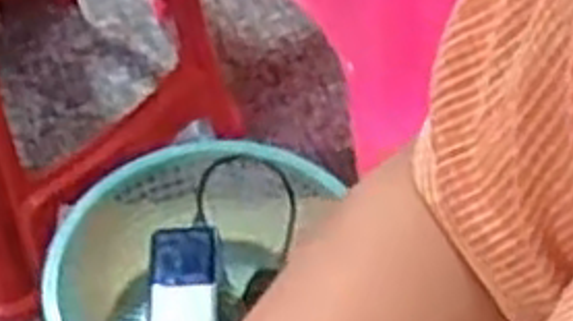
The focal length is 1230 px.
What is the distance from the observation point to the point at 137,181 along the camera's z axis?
0.932 m

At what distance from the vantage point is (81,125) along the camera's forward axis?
4.134ft

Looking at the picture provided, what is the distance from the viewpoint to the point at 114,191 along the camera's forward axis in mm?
923

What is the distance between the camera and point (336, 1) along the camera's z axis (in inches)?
40.89

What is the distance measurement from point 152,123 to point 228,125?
13.1cm

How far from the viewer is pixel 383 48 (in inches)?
41.48

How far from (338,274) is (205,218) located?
56.7cm

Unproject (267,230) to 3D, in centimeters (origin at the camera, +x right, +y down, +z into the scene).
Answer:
(-1.4, 5.4, 96.2)

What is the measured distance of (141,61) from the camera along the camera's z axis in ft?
4.239

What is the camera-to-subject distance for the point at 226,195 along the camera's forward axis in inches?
37.55

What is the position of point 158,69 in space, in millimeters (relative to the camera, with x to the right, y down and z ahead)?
(-133, -95, 1286)

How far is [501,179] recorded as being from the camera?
0.365m

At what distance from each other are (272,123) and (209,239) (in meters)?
0.335

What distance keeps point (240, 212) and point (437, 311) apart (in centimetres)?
56.5

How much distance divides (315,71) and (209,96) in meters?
0.153

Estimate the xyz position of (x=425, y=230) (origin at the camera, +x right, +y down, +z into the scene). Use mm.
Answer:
(46, 23, 406)

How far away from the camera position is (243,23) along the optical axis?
132.7 centimetres
